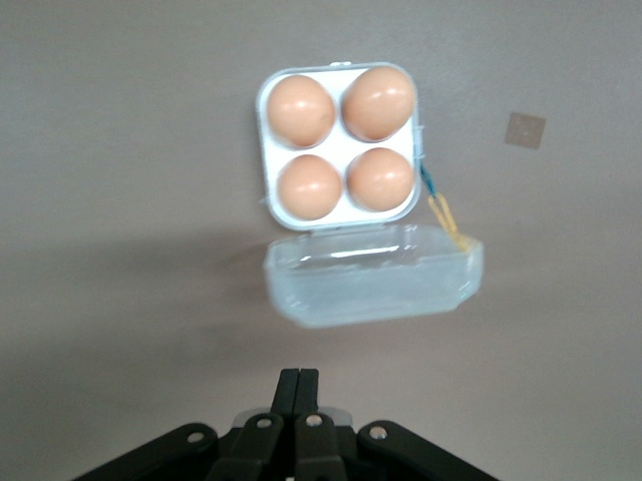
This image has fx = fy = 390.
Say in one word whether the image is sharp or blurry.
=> Blurry
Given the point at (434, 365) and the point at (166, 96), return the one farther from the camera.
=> point at (434, 365)
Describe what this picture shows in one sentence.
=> An open plastic container holding four brown eggs sits on a plain grey surface, with a black gripper at the bottom edge of the view.
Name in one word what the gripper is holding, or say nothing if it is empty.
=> Nothing
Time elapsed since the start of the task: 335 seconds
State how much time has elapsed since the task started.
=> 335 seconds have elapsed since the task started.
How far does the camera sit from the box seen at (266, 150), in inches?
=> 9.8
